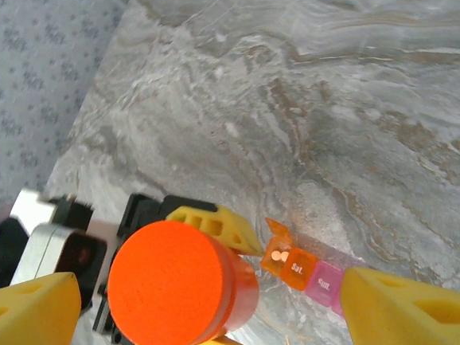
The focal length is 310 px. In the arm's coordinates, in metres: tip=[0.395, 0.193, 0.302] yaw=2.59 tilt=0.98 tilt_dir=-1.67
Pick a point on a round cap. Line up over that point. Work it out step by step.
Round cap: at (170, 278)
Spot straight below the gripper: (364, 291)
Gap right in the picture: about -0.029 m
Gap up in the picture: about 0.003 m
Picture right, in the arm's axes = (cos(yaw), sin(yaw)) = (cos(2.59), sin(2.59)) = (-0.852, 0.524)
Picture up, in the arm's axes = (-sin(yaw), cos(yaw)) = (-0.524, -0.852)
Move = gap right * picture right + gap up * picture up = -0.029 * (-0.852, 0.524) + 0.003 * (-0.524, -0.852) = (0.023, -0.018) m
Target = tip + move = (0.395, 0.193) + (0.023, -0.018) = (0.418, 0.175) m
Distance to move = sqrt(0.023^2 + (-0.018)^2) = 0.029 m
Already lined up (within 0.02 m)? 0.029 >= 0.02, so no
